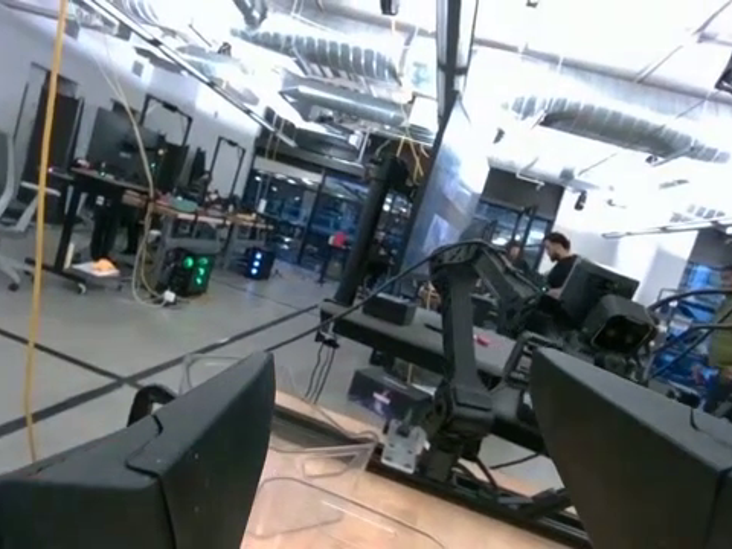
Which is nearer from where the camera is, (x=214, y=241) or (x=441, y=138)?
(x=441, y=138)

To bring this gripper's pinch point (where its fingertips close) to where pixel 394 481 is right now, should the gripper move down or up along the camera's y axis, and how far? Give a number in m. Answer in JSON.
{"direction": "down", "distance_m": 0.282}

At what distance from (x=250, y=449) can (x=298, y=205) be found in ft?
18.725

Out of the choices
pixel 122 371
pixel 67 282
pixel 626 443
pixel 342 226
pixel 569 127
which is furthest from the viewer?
pixel 342 226

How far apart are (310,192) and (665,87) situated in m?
3.516

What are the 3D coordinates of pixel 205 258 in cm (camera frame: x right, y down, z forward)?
(-160.4, -15.9, 487.1)

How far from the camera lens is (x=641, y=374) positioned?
0.489 m

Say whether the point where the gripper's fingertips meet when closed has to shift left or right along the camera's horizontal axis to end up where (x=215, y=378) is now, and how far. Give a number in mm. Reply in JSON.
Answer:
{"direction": "left", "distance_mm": 34}

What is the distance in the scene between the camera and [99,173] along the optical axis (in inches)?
159.60

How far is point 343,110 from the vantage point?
5344mm

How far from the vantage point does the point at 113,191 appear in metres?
4.080

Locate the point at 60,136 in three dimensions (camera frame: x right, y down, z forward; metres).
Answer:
(-2.475, -1.116, 3.909)

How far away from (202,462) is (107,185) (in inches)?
178.54

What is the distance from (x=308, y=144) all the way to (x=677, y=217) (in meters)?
3.930

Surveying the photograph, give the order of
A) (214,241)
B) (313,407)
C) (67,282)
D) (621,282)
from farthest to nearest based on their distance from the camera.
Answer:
(214,241) → (67,282) → (313,407) → (621,282)

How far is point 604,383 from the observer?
85 millimetres

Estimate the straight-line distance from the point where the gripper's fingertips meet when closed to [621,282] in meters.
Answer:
0.512

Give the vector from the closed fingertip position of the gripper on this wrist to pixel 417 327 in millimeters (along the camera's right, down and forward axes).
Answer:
(120, 113, 1140)

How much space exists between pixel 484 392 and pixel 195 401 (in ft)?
2.319

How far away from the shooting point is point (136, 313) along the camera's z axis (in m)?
3.819

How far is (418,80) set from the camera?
4544 millimetres

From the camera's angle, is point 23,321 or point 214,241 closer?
point 23,321

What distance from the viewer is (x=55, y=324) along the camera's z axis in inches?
122.07

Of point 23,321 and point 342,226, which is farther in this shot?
point 342,226

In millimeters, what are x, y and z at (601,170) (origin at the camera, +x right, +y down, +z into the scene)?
(2412, -1072, 5122)

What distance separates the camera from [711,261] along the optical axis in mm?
4932

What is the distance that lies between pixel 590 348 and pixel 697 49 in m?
4.119
